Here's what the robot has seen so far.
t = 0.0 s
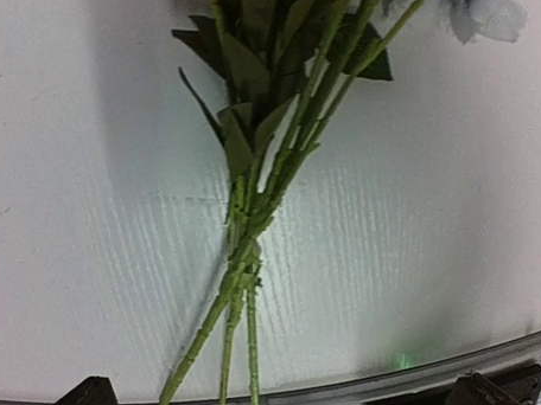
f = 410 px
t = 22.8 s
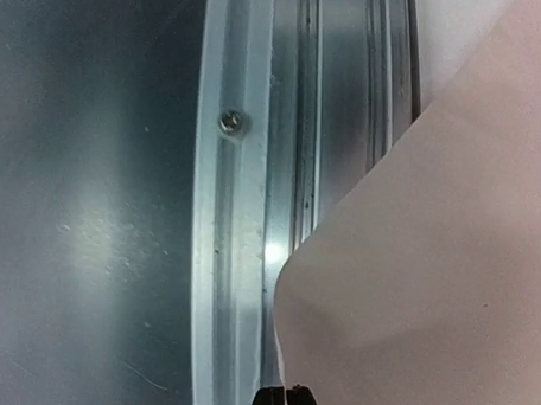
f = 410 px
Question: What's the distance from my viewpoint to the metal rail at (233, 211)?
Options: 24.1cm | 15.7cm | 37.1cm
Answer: 15.7cm

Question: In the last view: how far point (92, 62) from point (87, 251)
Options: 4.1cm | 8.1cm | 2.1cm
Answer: 8.1cm

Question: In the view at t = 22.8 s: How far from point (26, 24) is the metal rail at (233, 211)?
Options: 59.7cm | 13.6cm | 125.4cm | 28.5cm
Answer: 13.6cm

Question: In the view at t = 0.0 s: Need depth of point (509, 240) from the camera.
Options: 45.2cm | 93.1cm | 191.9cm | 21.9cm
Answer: 21.9cm

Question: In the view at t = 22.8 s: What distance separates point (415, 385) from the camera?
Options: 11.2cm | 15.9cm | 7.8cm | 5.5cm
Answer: 15.9cm

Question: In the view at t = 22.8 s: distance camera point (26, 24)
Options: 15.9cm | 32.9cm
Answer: 15.9cm

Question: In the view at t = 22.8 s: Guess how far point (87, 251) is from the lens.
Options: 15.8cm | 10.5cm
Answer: 15.8cm

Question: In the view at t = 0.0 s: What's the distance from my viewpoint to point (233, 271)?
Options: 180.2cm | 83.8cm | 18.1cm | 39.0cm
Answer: 18.1cm

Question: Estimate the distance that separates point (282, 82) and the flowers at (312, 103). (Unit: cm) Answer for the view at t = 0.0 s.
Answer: 1.5cm

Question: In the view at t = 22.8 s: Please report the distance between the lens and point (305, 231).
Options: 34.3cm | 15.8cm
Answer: 15.8cm

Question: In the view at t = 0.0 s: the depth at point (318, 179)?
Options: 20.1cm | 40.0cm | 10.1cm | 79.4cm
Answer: 20.1cm

